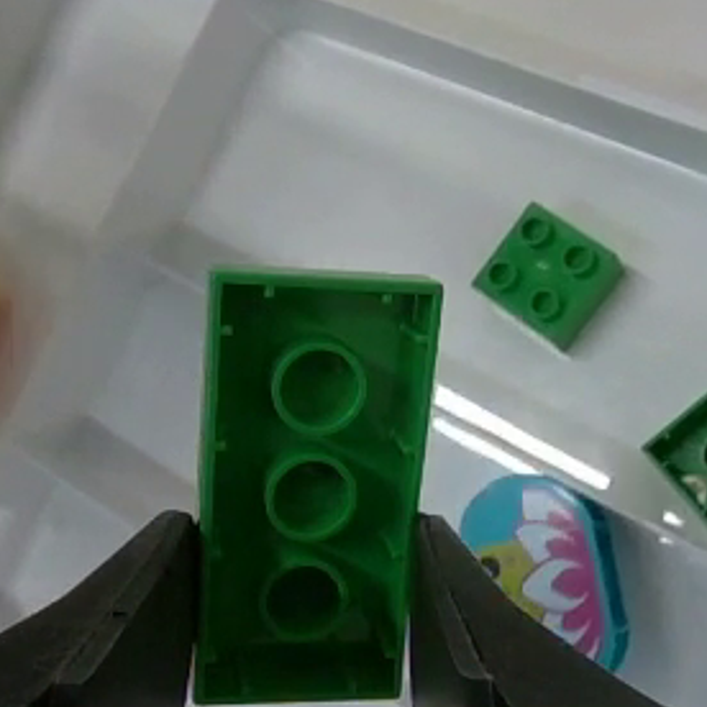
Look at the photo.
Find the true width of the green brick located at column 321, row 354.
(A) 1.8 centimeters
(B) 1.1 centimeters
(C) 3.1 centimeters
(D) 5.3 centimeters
(C) 3.1 centimeters

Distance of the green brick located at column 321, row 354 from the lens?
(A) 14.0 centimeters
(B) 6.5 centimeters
(A) 14.0 centimeters

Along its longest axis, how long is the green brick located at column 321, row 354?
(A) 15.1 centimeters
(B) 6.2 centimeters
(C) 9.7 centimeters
(B) 6.2 centimeters

